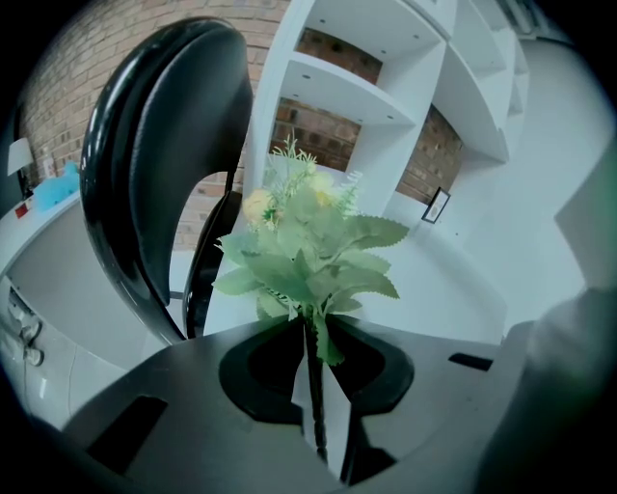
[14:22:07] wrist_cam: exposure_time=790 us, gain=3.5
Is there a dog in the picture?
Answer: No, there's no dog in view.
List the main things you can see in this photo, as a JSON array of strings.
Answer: ["black chair", "plant with green leaves and yellow flowers", "white shelves", "brick wall", "small dark-framed item", "lamp", "bright blue item", "shoes"]
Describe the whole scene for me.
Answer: A fisheye view shows a leafy green plant with yellow flowers at the centre, just beyond the gripper. A glossy black chair stands to its left, with white shelving and a brick wall behind. At the far left are a lamp and a bright blue item on a white surface.
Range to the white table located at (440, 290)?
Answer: 20.3cm.
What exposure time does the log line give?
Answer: The log line gives an exposure time of 790 us.
